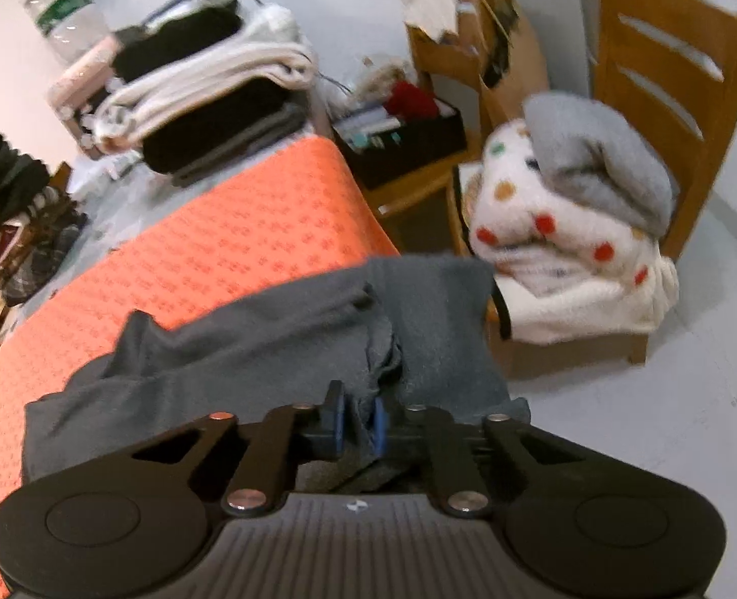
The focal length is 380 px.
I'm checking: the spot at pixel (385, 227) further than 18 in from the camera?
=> Yes.
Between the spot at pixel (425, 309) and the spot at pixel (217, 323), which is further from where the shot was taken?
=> The spot at pixel (217, 323).
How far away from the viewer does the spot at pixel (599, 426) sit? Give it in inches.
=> ~30.8 in.
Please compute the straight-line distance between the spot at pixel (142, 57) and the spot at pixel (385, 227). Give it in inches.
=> ~25.5 in.
